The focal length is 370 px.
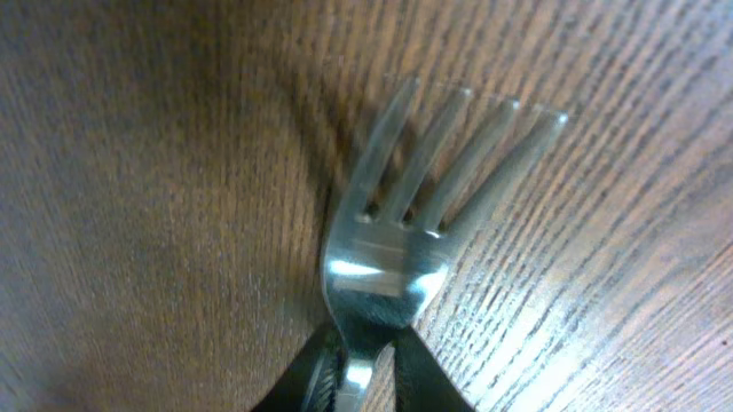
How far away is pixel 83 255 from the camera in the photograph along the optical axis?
90 millimetres

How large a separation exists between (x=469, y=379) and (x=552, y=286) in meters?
0.04

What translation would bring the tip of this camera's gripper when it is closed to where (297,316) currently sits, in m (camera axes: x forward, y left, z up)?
(0.002, 0.017, 0.006)

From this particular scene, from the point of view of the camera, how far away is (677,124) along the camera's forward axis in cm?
6.1

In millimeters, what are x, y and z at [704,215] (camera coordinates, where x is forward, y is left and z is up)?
(70, -65, -2)

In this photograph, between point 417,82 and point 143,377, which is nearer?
point 417,82

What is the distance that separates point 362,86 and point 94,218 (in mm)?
68

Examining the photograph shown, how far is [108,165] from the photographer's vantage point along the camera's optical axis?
7.5cm

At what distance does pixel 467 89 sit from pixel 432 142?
0.035 ft

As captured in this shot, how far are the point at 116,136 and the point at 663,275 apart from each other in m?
0.12

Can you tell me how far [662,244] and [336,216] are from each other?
0.217 feet

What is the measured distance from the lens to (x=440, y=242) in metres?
0.08

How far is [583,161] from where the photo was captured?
0.07 m

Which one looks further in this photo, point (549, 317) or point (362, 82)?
point (549, 317)

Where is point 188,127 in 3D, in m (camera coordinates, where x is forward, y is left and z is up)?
(0.068, 0.032, 0.014)

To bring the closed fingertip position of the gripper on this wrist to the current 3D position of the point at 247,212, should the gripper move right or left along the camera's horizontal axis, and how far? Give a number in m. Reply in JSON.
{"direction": "left", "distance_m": 0.024}

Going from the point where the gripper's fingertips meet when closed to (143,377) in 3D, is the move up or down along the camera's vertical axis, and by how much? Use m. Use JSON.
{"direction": "down", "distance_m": 0.022}

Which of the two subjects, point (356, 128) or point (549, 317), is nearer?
point (356, 128)

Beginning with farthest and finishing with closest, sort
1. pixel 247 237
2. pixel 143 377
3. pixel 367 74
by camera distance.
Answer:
pixel 143 377, pixel 247 237, pixel 367 74

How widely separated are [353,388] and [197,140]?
2.94 inches

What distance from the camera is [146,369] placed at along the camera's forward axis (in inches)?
4.62

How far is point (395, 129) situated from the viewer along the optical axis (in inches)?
2.56

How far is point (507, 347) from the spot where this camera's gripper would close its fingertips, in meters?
0.04

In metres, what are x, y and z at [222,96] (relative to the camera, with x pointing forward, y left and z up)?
(0.065, 0.025, 0.019)

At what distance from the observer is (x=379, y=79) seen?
0.06 meters

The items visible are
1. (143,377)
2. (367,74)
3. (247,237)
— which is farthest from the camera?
(143,377)

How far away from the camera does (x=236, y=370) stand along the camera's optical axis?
11.3 centimetres
